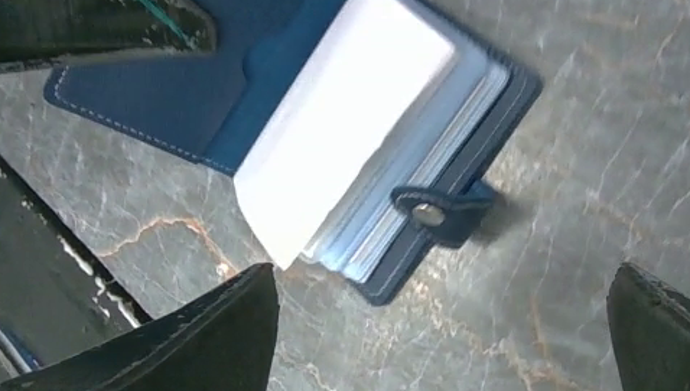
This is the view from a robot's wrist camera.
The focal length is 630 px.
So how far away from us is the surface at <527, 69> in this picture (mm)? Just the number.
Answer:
211
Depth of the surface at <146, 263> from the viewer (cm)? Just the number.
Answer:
30.2
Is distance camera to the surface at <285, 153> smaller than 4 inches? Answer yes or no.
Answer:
No
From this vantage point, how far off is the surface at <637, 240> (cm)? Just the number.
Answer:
18.9
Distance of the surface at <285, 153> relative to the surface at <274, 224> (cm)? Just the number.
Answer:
2.7
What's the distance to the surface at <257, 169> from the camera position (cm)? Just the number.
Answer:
24.9
